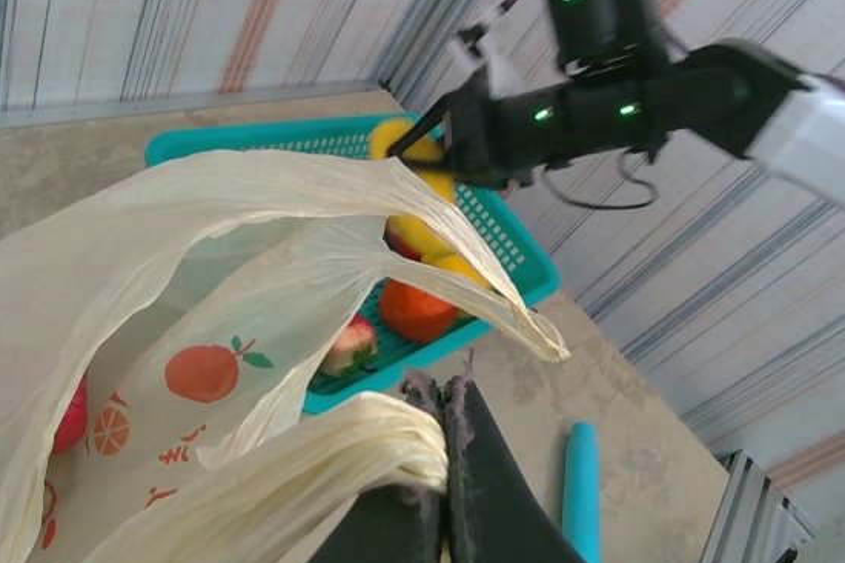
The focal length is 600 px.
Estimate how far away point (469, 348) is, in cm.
64.6
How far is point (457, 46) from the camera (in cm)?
48.0
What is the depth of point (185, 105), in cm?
69.1
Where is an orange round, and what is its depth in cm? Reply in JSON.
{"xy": [417, 314], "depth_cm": 55.8}
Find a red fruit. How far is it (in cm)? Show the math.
Position in the image: (355, 348)
Endpoints: (334, 376), (372, 326)
Apparent span = √((372 − 334)² + (376 − 326)²) = 63 px
True span ≈ 5.5 cm
Depth = focal length × true span / apparent span = 600 × 5.5 / 63 = 52.4 cm
